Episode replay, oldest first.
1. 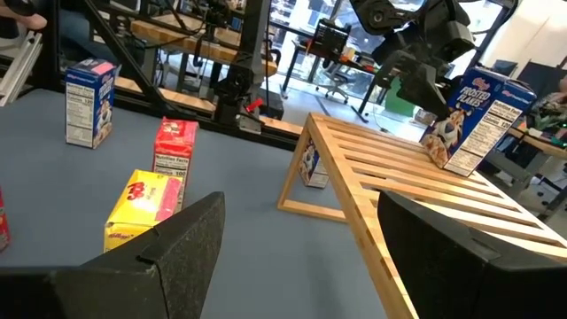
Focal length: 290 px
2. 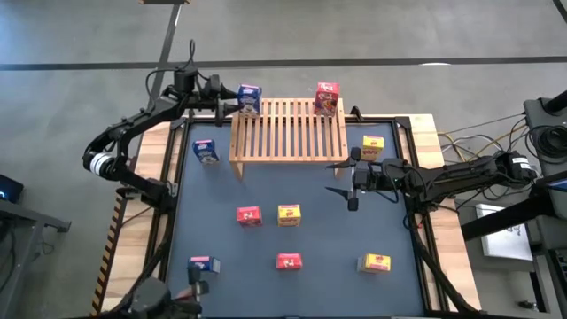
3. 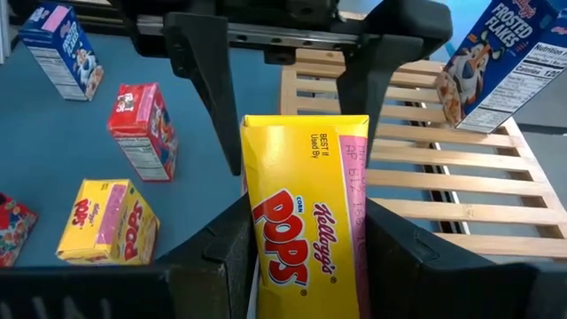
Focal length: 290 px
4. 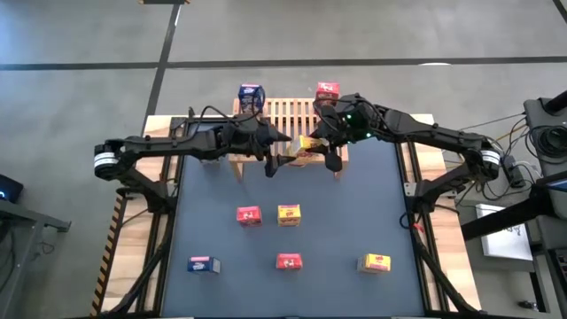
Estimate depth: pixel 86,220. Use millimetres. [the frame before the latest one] Roughly 245 millimetres
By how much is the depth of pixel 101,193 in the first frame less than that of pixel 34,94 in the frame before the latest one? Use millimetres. 81 millimetres
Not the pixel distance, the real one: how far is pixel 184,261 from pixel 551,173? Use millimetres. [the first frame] Roughly 3916 millimetres
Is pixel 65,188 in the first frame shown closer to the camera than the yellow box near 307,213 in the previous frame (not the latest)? No
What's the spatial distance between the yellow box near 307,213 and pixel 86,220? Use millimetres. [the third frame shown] Roughly 242 millimetres
